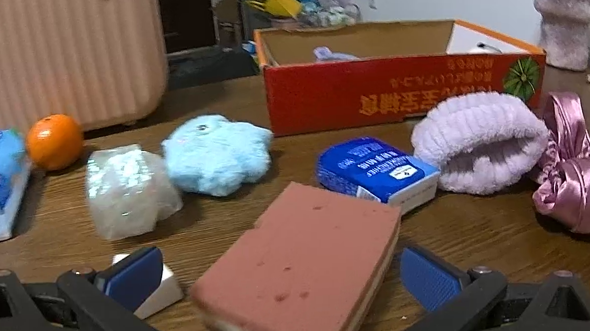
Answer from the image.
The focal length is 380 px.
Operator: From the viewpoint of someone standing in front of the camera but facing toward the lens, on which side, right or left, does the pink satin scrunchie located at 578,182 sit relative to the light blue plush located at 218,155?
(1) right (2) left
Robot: (2) left
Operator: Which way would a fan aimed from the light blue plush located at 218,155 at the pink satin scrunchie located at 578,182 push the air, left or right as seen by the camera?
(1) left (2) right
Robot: (2) right
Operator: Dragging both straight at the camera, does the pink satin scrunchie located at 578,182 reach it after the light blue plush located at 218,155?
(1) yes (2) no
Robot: (2) no
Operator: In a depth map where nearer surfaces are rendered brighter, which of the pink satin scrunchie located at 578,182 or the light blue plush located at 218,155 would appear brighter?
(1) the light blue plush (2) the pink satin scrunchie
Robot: (2) the pink satin scrunchie
